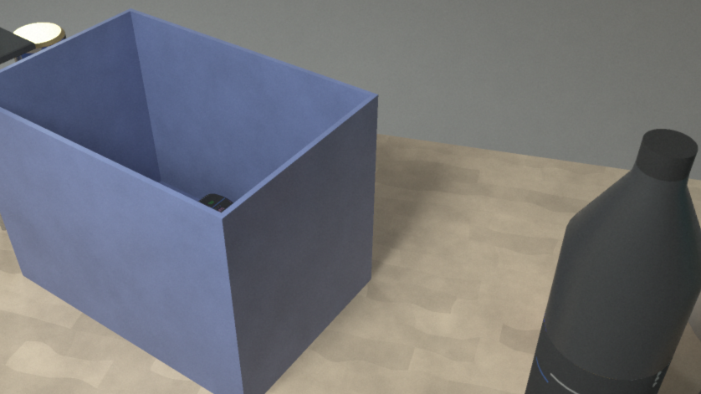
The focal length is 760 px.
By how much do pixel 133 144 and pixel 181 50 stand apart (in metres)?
0.14

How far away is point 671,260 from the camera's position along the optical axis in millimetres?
443

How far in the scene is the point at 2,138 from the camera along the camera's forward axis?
64.2 centimetres

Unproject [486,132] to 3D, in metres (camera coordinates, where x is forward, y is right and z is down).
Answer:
(2.398, 0.429, -0.203)

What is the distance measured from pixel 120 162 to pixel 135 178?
301 mm

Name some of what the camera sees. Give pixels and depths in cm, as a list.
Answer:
- bottle [622,288]: 44.9 cm

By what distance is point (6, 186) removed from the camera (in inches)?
27.13

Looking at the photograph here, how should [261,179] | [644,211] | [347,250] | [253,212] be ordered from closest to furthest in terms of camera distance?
1. [644,211]
2. [253,212]
3. [347,250]
4. [261,179]

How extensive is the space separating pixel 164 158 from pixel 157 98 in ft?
0.27

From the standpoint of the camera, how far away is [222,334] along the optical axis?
0.60 m

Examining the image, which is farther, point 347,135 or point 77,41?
point 77,41

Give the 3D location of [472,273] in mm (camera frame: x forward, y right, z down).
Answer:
(792, 127, 79)

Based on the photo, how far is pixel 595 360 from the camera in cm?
49.1

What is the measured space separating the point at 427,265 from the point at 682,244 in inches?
14.86

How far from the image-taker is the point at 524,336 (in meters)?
0.72

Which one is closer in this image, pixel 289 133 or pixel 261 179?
pixel 289 133

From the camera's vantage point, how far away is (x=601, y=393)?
0.51 m

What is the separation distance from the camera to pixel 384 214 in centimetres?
86.6
